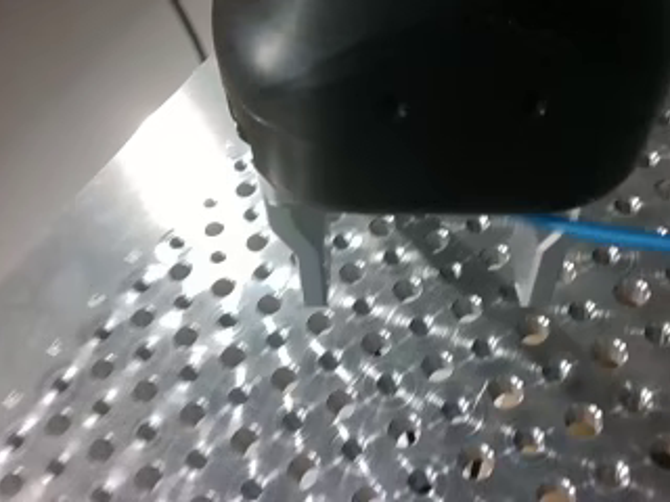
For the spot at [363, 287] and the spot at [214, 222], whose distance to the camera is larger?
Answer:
Probably the spot at [214, 222].
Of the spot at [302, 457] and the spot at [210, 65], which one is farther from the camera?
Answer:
My answer is the spot at [210, 65].
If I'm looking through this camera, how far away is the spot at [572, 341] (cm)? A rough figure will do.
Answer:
Its depth is about 17 cm.
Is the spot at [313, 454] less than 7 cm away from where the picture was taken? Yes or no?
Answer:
no
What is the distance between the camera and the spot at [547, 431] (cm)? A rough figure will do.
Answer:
15 cm, roughly.
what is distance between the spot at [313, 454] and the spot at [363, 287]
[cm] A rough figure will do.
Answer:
5 cm
